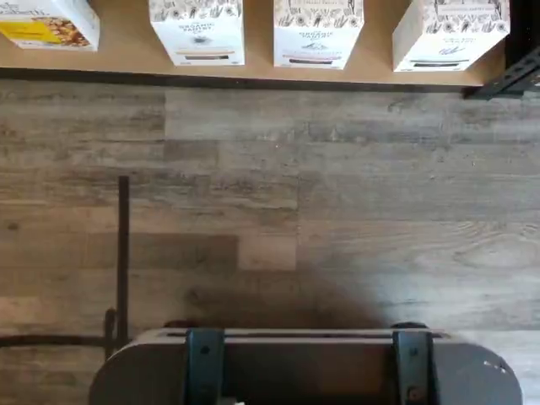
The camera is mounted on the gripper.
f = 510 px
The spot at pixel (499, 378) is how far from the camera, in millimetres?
Around 596 mm.
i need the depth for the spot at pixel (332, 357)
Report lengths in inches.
Roughly 23.1 in.
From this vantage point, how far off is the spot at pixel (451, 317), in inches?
I'd estimate 36.5 in.
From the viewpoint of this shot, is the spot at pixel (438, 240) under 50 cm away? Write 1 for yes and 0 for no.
0
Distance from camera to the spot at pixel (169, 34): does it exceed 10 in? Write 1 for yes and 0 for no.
1
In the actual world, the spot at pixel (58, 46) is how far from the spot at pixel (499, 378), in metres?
That's roughly 0.818 m.
